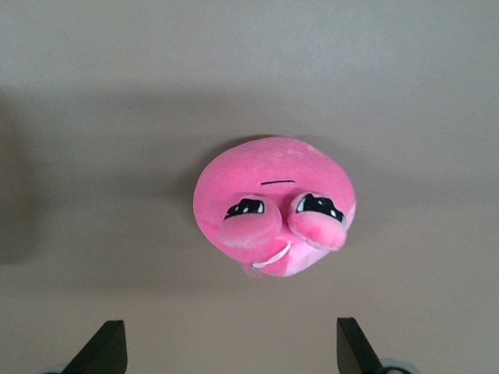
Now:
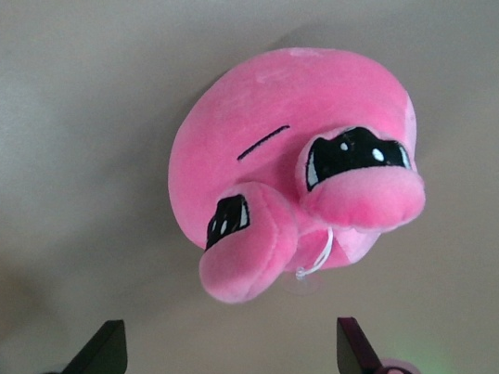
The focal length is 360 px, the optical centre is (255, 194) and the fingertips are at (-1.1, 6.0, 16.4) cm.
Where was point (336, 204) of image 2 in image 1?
[306, 223]
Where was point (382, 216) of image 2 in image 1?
[324, 238]
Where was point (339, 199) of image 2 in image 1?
[308, 221]
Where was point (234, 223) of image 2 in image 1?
[253, 209]
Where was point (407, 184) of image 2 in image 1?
[340, 230]
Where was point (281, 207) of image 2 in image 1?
[279, 214]
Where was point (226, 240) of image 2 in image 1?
[248, 215]
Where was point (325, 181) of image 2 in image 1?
[306, 211]
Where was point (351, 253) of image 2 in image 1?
[290, 265]
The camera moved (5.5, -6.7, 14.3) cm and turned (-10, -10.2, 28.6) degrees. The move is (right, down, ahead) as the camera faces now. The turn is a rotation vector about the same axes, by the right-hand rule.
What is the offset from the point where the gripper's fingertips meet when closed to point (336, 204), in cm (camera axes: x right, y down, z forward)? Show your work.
Match in image 1: (306, 223)
Lens distortion: small
Corrected for the turn = (306, 223) rotated by (10, 10.2, -28.6) degrees = (364, 117)
Disparity in y = 117 − 204 = -87 px
Pixels from centre = 117 − 194 = -77 px
Depth = (focal length × move down − pixels from centre × move ahead) ÷ disparity = (360 × (-6.7) − (-77) × 14.3) ÷ (-87) = (-2412 − (-1101.1)) ÷ (-87) = -1310.9 ÷ (-87) = 15.1 cm
Right of the camera = (x − centre x) × depth ÷ focal length = (336 − 255) × 15.1 ÷ 360 = 3.4 cm
Down from the camera = (y − centre y) × depth ÷ focal length = (204 − 194) × 15.1 ÷ 360 = 0.4 cm
From the fingertips = (right, down, depth) − fingertips = (3.4, 0.4, 15.1) − (-1.1, 6.0, 16.4) = (4.5, -5.6, -1.3) cm
Between the fingers? no
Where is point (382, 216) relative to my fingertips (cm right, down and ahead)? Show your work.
Match in image 1: (324, 238)
Lens distortion: small
Corrected for the turn = (324, 238) rotated by (10, 10.2, -28.6) degrees = (389, 121)
Disparity in y = 121 − 216 = -95 px
Pixels from centre = 121 − 194 = -73 px
Depth = (focal length × move down − pixels from centre × move ahead) ÷ disparity = (360 × (-6.7) − (-73) × 14.3) ÷ (-95) = (-2412 − (-1043.9)) ÷ (-95) = -1368.1 ÷ (-95) = 14.4 cm
Right of the camera = (x − centre x) × depth ÷ focal length = (382 − 255) × 14.4 ÷ 360 = 5.1 cm
Down from the camera = (y − centre y) × depth ÷ focal length = (216 − 194) × 14.4 ÷ 360 = 0.9 cm
From the fingertips = (right, down, depth) − fingertips = (5.1, 0.9, 14.4) − (-1.1, 6.0, 16.4) = (6.2, -5.1, -2.0) cm
Between the fingers? no
